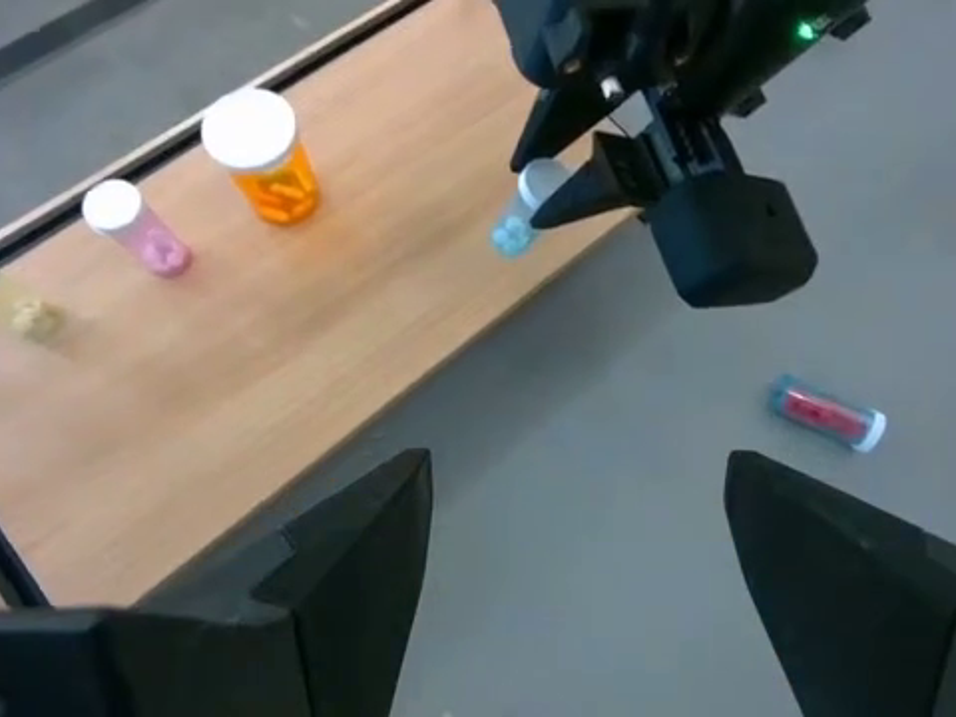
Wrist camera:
does the gripper need to shift left to line up with the pink bottle at (122, 218) -> yes
Current distance from fingertips to the white cap at (249, 118), in centimetres? Digits only. -> 28.5
How far forward must the end effector still travel before its fingertips come level with the pink bottle at (122, 218), in centimetres? Digits only. -> 20.7
